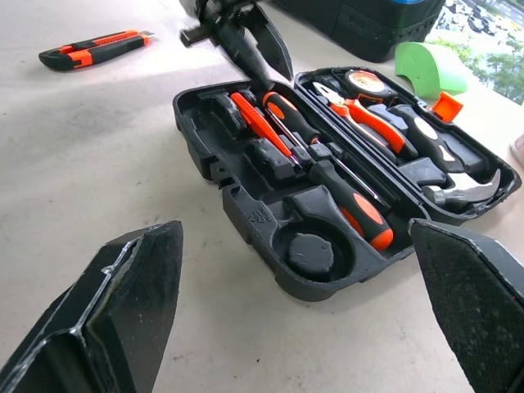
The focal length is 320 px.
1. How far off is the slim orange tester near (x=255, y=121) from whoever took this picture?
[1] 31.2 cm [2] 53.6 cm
[1] 31.2 cm
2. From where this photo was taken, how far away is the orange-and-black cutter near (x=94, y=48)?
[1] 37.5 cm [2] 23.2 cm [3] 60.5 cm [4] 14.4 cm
[1] 37.5 cm
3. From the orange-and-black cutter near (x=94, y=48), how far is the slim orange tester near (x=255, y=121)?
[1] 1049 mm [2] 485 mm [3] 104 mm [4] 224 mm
[4] 224 mm
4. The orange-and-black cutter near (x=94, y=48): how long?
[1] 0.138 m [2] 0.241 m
[1] 0.138 m
